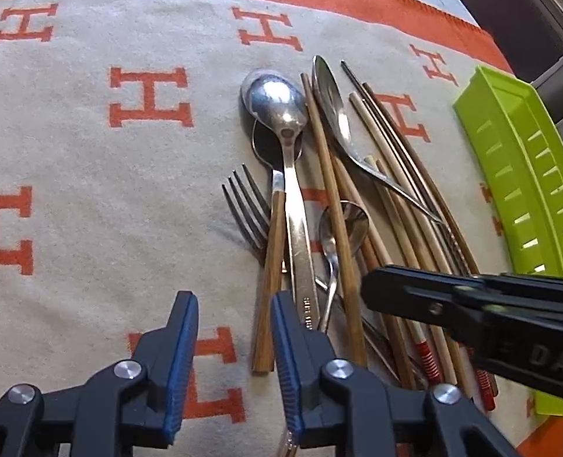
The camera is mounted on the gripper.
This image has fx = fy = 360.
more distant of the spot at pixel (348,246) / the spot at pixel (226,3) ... The spot at pixel (226,3).
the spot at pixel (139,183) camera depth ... 16.3 cm.
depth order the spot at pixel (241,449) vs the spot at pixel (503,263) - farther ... The spot at pixel (503,263).
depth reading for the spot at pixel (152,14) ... 20.1 cm.
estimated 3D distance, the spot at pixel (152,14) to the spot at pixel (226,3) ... 5.9 cm.
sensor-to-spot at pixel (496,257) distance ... 24.0 cm.
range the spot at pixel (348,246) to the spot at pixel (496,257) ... 14.8 cm.
